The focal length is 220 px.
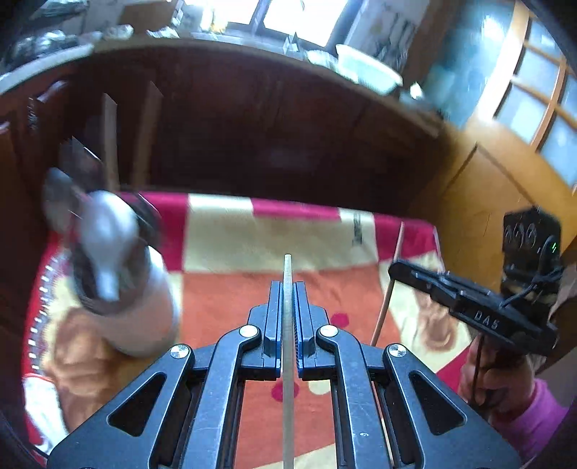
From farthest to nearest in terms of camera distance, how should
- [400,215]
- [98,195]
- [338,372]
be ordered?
[400,215] > [98,195] > [338,372]

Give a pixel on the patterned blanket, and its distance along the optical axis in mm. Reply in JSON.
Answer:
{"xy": [252, 237], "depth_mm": 326}

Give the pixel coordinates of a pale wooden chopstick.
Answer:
[287, 271]

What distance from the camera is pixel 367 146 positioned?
98.5 centimetres

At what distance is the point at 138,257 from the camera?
0.479 feet

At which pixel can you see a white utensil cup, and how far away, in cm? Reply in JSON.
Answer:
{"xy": [140, 318], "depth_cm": 14.2}

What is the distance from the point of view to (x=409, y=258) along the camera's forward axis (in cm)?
44.6

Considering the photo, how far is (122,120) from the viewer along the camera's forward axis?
65.6 centimetres

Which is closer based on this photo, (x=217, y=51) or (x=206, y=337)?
(x=206, y=337)

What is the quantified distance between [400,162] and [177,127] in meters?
1.138

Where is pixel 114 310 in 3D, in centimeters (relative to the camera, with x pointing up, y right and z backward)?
(-5.3, -12.2, -11.9)

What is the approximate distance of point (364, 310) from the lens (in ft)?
1.106

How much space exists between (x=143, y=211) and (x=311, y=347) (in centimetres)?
12.9

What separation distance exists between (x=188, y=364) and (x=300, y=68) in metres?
0.914

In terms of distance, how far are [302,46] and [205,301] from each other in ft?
4.855

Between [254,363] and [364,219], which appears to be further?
[364,219]

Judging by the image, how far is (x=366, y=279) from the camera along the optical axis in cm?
38.0

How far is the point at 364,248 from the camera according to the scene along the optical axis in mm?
400

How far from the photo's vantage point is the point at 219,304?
0.887ft

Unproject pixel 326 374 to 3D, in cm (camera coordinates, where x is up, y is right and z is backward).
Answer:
(-4.9, 1.5, -6.7)
